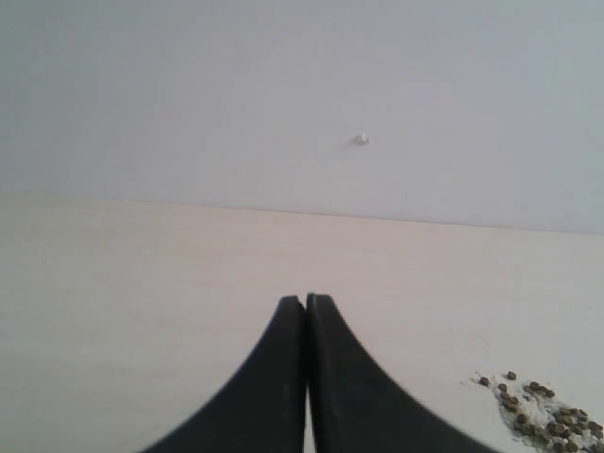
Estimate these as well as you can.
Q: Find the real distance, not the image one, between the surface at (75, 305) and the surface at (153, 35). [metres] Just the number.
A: 0.342
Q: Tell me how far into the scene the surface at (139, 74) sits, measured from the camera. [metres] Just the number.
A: 0.609
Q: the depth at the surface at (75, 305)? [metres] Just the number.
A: 0.447
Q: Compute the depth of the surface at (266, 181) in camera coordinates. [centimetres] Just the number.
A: 67.8
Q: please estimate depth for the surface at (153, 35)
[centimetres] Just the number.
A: 59.0
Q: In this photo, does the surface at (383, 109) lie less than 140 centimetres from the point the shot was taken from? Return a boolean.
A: True
